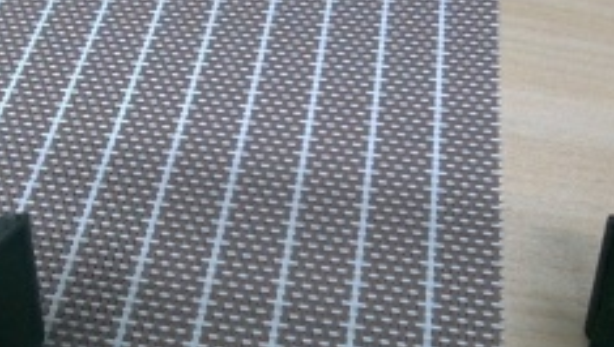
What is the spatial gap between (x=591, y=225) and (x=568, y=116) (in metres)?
0.025

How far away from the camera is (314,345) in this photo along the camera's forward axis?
9.4 cm

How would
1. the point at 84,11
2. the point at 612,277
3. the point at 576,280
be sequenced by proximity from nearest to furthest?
1. the point at 612,277
2. the point at 576,280
3. the point at 84,11

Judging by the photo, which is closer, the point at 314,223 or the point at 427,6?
the point at 314,223

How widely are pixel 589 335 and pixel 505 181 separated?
3.1 centimetres

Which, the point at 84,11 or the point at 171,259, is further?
the point at 84,11

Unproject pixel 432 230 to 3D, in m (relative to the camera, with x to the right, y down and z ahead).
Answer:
(0.023, 0.011, 0.106)

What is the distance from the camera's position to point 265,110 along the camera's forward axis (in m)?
0.117

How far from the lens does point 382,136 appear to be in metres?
0.115

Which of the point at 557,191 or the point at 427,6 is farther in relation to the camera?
the point at 427,6

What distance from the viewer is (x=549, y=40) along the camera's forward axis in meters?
0.131

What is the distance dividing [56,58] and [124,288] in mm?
56

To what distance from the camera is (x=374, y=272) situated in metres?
0.101

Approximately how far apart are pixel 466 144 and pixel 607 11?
2.08 inches

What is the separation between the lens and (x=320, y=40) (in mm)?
127

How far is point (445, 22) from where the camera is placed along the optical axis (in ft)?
0.433

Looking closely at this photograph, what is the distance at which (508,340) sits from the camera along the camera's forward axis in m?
0.097

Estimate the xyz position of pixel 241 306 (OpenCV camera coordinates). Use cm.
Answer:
(-1.1, 2.3, 9.6)

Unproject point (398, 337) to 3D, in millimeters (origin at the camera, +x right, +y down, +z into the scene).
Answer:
(15, 28, 95)

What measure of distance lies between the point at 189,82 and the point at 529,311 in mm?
79

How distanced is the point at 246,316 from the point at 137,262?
0.073 feet

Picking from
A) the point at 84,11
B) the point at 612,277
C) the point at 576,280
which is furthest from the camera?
the point at 84,11

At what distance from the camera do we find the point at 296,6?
132 mm
